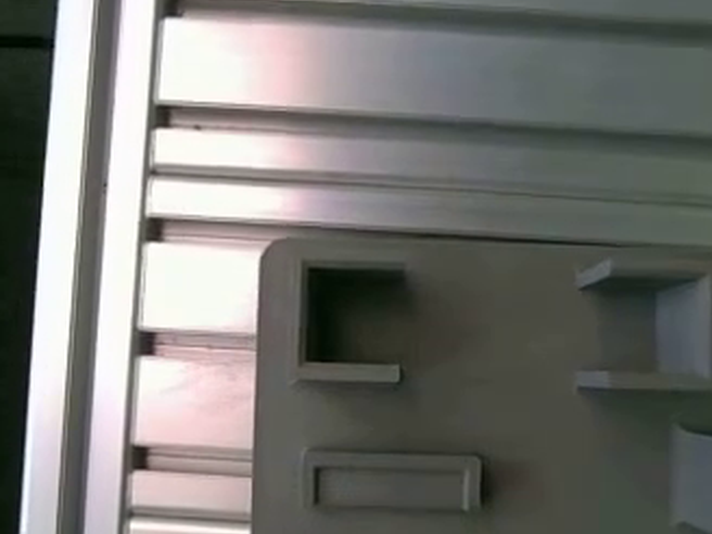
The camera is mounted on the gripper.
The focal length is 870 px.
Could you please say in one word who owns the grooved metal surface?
Unknown.
nearer the camera? the spot at (x=96, y=229) or the spot at (x=344, y=268)
The spot at (x=344, y=268).
Work out how far the grey fixture at (x=530, y=435) is from the camera's viewpoint. [centimetres]
Around 28.6 cm.
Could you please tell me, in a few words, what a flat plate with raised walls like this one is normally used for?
Holding parts in place.
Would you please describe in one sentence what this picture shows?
A grey plate with raised bracket-like walls and a rectangular frame lies on a silvery metal surface with long parallel grooves, with a dark area along the left edge.
